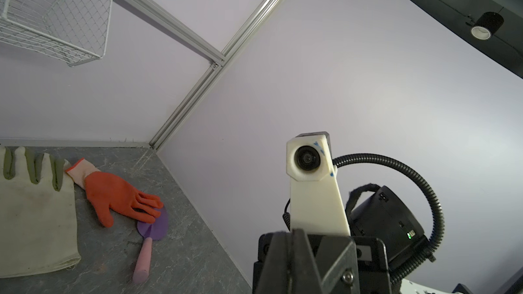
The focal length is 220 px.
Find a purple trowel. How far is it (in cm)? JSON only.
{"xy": [153, 231], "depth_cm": 52.9}
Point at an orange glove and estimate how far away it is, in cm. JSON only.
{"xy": [112, 193], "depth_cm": 51.3}
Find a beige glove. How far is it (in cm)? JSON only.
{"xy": [44, 249], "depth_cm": 36.4}
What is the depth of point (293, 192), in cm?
18.0
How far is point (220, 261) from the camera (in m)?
0.627
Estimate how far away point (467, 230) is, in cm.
59.0
